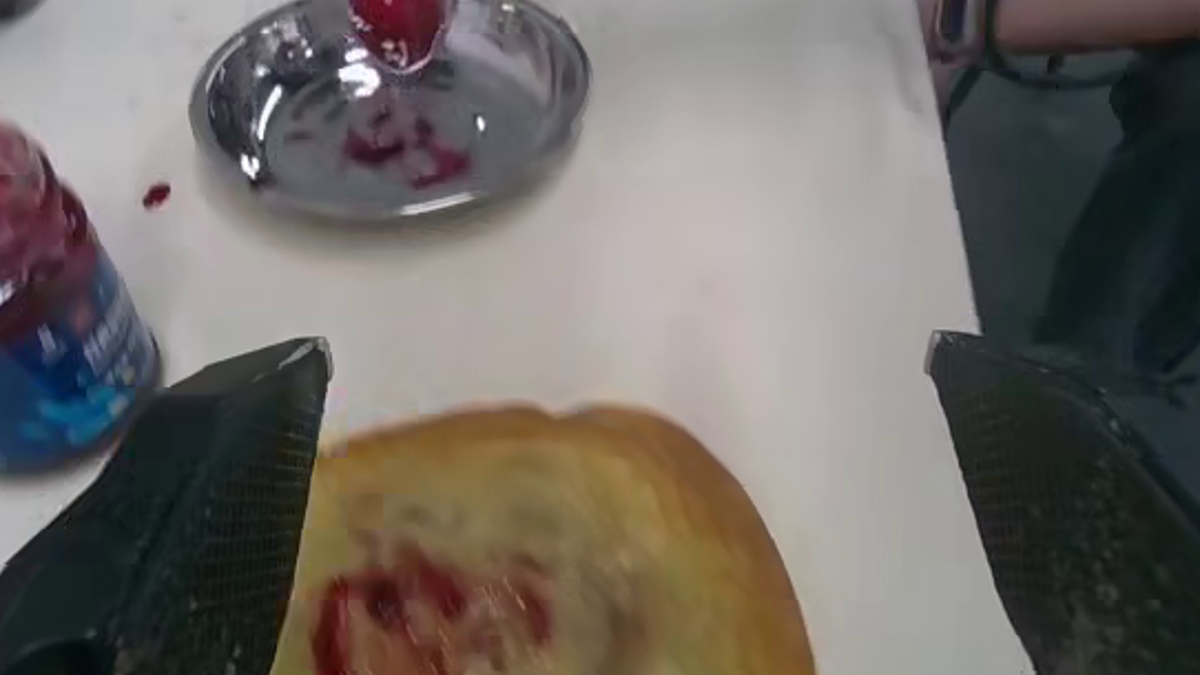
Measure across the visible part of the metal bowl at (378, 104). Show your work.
Actual size ≈ 13.6 cm
Endpoints: (191, 114), (584, 94)
Size in the image = √((584 − 191)² + (114 − 94)²) = 394 px
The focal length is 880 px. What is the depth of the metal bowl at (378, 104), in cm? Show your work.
Distance = focal length × actual size ÷ size in the image = 880 × 13.6 ÷ 394 = 30.4 cm
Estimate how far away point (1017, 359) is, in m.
0.085
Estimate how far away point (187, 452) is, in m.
0.068
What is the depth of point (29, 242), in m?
0.195
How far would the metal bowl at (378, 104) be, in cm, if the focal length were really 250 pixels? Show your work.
Distance = focal length × actual size ÷ size in the image = 250 × 13.6 ÷ 394 = 8.6 cm
